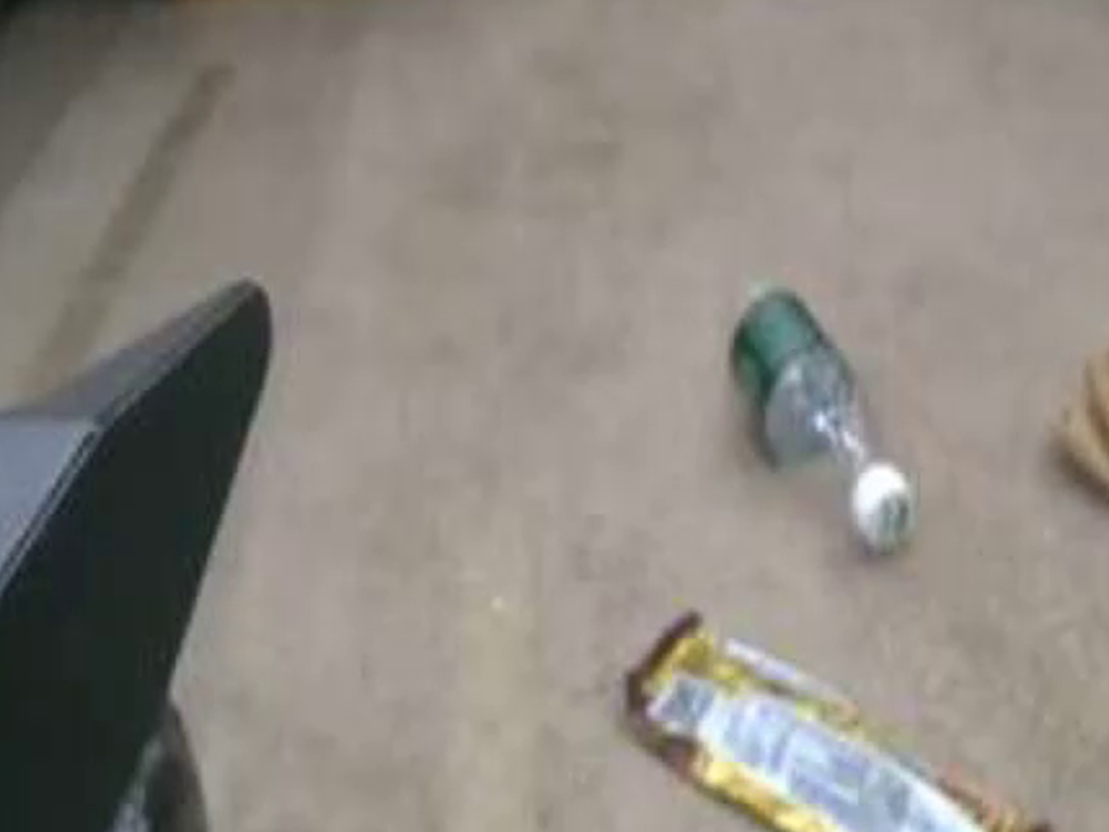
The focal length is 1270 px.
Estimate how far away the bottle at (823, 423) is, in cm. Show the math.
Actual size: about 6.5 cm
Edges: (768, 453), (861, 403)
Size in the image = sqrt((861 - 768)^2 + (453 - 403)^2) = 106 px
Distance = focal length * actual size / size in the image = 1270 * 6.5 / 106 = 77.9 cm
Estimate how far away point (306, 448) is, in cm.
83.3
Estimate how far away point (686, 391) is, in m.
0.841
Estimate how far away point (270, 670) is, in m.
0.680
